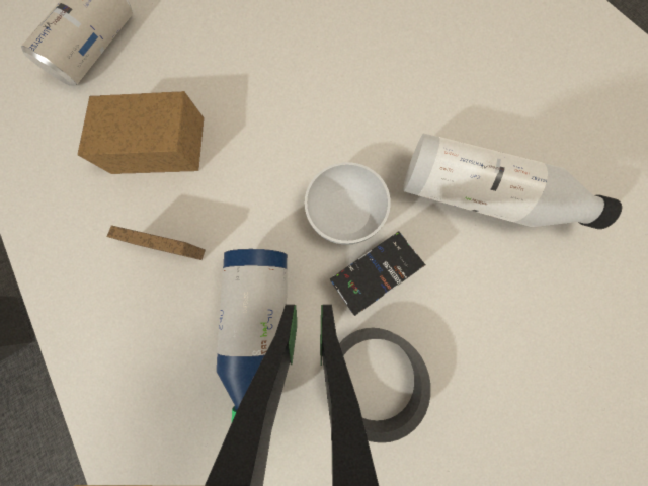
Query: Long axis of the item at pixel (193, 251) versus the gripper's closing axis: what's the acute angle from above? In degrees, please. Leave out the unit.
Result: 13
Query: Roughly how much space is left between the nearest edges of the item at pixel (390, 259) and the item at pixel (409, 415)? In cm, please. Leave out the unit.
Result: 1.6
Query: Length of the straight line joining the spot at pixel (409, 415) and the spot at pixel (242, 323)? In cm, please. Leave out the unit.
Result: 16.7
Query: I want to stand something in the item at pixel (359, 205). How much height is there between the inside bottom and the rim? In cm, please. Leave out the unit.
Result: 2.9
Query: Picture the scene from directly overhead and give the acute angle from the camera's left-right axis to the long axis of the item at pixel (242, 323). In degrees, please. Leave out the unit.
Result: 89
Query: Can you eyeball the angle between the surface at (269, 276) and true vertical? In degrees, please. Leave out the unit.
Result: 48
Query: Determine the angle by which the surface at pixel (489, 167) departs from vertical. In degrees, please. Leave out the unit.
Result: 85
